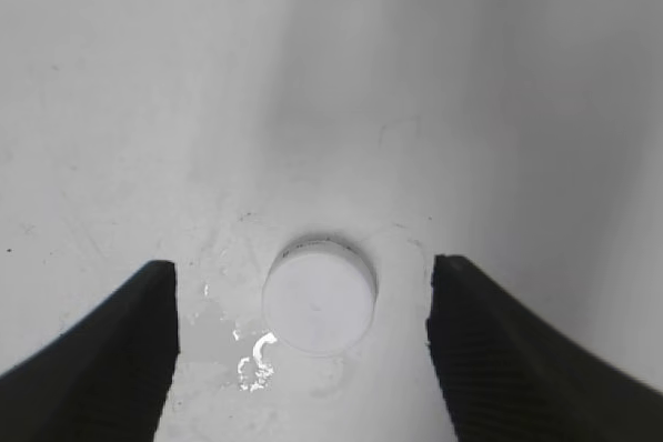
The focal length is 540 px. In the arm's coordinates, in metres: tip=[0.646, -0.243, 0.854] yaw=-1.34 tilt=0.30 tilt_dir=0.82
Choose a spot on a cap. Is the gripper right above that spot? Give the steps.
Cap: at (319, 300)
Spot straight below the gripper: (334, 221)
Offset right in the picture ≈ -0.004 m
Offset up in the picture ≈ -0.023 m
Picture right, in the arm's axes = (cos(yaw), sin(yaw)) = (cos(-1.34), sin(-1.34)) = (0.229, -0.973)
Picture up, in the arm's axes = (-sin(yaw), cos(yaw)) = (0.973, 0.229)
Move = offset right × picture right + offset up × picture up = -0.004 × (0.229, -0.973) + (-0.023) × (0.973, 0.229) = (-0.023, -0.001) m
Goal = tip + move = (0.646, -0.243) + (-0.023, -0.001) = (0.623, -0.244) m
Distance to move = √((-0.023)² + (-0.001)²) = 0.023 m
Lined up (within 0.02 m)? 0.023 ≥ 0.02, so no
